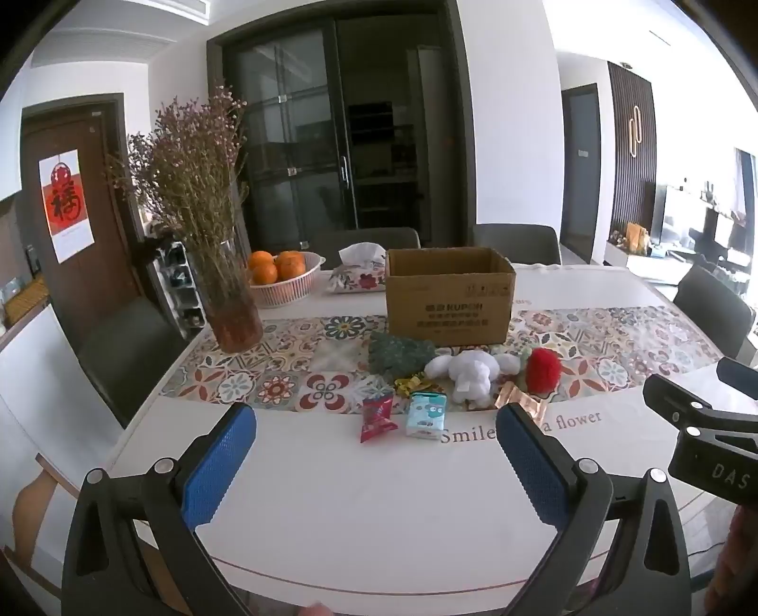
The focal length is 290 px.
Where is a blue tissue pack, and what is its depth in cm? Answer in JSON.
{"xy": [427, 405], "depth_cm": 40.0}
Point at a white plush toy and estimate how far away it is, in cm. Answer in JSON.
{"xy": [472, 371], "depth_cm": 40.1}
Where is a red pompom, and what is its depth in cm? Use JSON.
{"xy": [543, 364], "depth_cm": 40.1}
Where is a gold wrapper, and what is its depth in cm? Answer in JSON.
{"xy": [509, 394], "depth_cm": 38.8}
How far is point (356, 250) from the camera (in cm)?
76.7
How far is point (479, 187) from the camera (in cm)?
145.9
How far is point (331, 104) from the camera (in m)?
1.34
